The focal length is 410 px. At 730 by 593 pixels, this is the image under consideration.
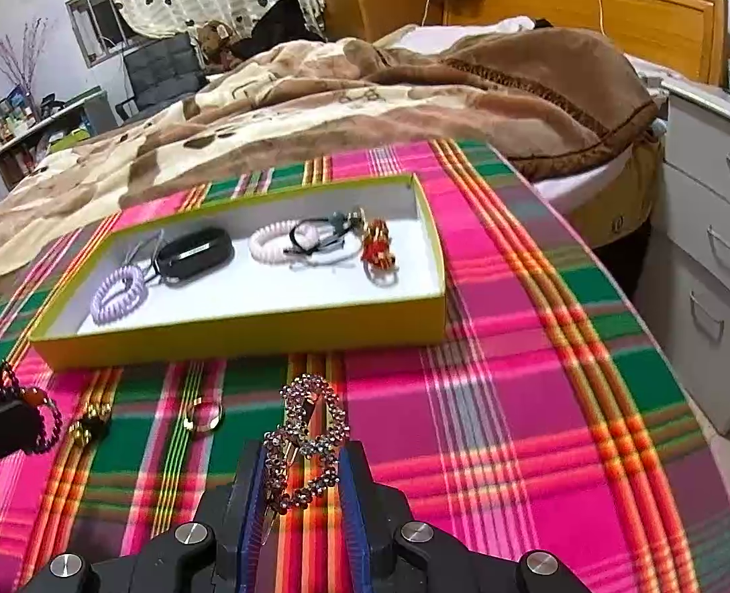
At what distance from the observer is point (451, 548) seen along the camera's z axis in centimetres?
7.1

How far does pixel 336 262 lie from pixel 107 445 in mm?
188

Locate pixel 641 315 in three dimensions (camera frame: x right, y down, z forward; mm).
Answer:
(649, 20, 807)

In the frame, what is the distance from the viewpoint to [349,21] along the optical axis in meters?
1.856

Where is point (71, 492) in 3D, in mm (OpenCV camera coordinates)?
(-155, 102, 160)

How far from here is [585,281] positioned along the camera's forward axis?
24.1cm

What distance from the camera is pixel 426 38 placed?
141.1 centimetres

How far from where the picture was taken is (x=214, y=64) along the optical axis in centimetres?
213.2

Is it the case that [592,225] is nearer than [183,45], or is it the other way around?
[592,225]

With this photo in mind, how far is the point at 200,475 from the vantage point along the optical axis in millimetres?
168

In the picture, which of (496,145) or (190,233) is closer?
(190,233)

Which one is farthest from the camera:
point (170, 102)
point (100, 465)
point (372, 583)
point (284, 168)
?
point (170, 102)

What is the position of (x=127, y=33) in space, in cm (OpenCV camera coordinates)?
(-138.7, -175.6, 191.0)

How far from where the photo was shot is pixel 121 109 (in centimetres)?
188.2

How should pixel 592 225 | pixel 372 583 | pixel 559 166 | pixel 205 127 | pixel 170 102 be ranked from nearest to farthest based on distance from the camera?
1. pixel 372 583
2. pixel 559 166
3. pixel 592 225
4. pixel 205 127
5. pixel 170 102

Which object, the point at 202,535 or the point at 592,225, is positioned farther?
the point at 592,225

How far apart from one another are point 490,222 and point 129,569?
0.306 metres

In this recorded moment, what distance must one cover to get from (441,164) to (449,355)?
0.256 metres

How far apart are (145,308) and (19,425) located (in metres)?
0.176

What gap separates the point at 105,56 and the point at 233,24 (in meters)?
0.859

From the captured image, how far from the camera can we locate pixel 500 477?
0.154 meters

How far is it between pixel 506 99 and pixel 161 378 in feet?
2.579

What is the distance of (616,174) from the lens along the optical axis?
625 millimetres
